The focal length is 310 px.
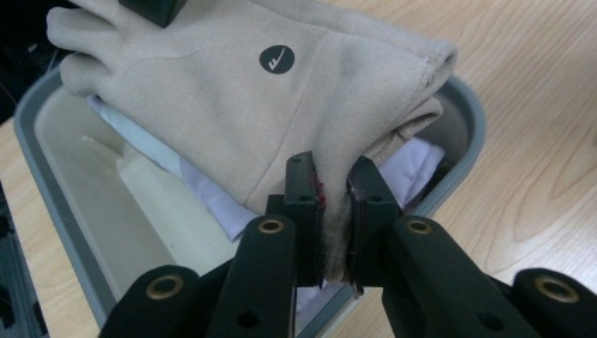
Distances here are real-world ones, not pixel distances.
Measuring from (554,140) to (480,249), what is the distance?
9.6cm

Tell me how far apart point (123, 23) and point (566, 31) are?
0.320 meters

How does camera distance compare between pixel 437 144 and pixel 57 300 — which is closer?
pixel 437 144

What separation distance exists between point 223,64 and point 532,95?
227 mm

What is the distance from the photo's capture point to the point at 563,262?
17.2cm

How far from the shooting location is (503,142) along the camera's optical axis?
0.214m

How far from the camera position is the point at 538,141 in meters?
0.209

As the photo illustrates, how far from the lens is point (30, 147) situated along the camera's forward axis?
19.9cm

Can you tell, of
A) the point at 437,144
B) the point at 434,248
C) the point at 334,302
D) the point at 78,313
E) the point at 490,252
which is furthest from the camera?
the point at 78,313

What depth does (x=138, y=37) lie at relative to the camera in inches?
5.81

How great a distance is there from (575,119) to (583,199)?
0.062 meters

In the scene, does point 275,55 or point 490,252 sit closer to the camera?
point 275,55

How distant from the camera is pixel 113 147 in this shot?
0.283 meters

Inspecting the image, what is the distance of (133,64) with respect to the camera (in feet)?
0.476

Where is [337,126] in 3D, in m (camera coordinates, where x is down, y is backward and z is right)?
(-0.014, -0.098, 0.013)

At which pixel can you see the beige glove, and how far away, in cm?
(233,104), 13.0 cm

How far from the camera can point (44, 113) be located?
0.230m

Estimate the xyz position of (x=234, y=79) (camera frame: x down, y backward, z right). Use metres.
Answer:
(-0.040, -0.137, -0.028)
